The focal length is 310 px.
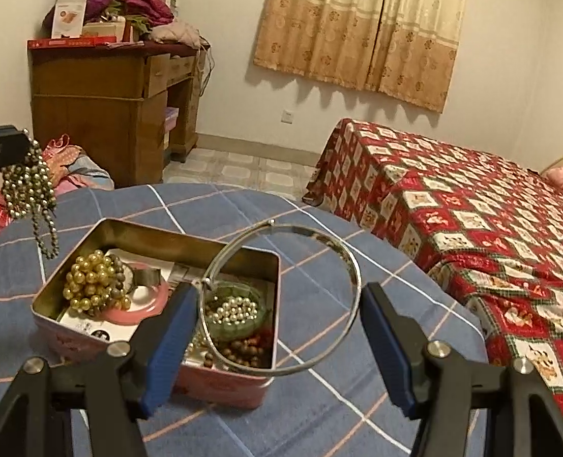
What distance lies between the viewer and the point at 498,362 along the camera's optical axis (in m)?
0.315

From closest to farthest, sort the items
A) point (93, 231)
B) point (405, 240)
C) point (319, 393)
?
point (319, 393)
point (93, 231)
point (405, 240)

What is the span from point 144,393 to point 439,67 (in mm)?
2597

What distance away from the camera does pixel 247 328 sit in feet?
0.802

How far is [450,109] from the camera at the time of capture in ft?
7.167

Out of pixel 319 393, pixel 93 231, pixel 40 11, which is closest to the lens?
pixel 319 393

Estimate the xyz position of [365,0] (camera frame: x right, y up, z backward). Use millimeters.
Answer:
(612, 1593, -1712)

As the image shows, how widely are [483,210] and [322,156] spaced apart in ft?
3.362

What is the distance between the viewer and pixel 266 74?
208.2cm

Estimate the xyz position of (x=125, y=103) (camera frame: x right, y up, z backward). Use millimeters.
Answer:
(-607, 480, -1037)

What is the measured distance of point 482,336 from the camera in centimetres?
30.2

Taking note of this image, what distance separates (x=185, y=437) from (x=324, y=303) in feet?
0.673

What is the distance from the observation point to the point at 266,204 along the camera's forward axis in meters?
0.479

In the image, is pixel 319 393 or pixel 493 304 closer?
pixel 319 393

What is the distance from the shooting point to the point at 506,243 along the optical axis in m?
0.530

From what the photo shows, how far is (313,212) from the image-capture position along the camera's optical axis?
0.487m

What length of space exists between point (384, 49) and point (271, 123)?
1037mm

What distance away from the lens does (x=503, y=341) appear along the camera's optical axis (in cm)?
32.2

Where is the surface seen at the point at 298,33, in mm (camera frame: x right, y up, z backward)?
(124, 1350, -1868)

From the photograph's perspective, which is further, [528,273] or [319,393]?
[528,273]

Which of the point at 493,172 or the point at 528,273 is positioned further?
the point at 493,172

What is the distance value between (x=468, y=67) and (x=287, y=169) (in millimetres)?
1762

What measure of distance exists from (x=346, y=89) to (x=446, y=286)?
6.665 feet
